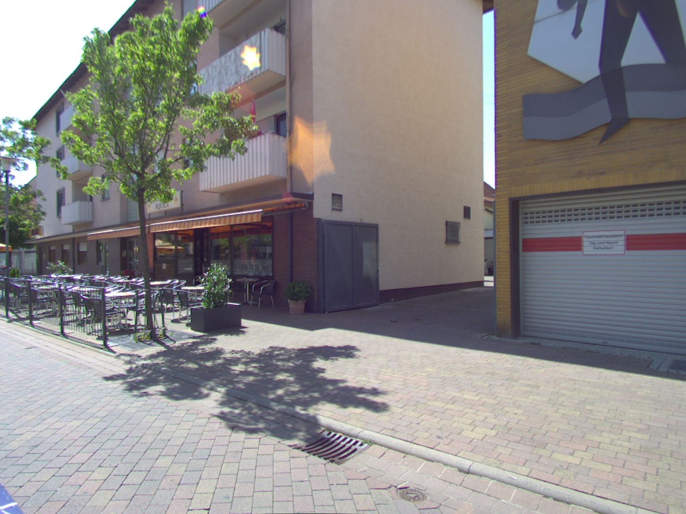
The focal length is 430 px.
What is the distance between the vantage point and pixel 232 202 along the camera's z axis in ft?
46.1

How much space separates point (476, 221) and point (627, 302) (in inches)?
456

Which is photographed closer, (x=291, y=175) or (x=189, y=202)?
(x=291, y=175)

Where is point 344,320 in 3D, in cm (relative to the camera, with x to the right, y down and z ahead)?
(3, 148, 1031)

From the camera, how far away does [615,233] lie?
705cm

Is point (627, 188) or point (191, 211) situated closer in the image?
point (627, 188)

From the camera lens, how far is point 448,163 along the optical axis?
1666 cm

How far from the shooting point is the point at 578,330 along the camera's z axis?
740 centimetres

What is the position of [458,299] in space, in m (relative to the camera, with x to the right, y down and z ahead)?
(3.75, 1.35, 14.29)

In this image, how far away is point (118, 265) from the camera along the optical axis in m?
20.8

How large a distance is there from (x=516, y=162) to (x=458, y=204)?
9.58 m

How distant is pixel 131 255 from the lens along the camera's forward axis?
21.3 m

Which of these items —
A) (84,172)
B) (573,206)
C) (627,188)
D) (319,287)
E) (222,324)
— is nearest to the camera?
(627,188)

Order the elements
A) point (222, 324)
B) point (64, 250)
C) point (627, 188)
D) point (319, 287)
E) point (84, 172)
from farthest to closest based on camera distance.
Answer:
point (64, 250) > point (84, 172) > point (319, 287) > point (222, 324) > point (627, 188)

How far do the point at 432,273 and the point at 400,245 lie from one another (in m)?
2.15

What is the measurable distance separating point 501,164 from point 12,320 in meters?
12.0

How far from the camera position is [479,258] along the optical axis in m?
18.5

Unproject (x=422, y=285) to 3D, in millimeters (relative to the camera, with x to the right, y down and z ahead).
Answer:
(2785, 963, 15251)

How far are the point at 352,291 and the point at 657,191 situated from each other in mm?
7252

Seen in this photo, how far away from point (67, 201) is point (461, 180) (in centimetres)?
2523

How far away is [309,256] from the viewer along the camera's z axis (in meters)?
11.4

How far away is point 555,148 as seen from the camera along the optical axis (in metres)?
7.31

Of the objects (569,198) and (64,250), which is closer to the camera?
(569,198)
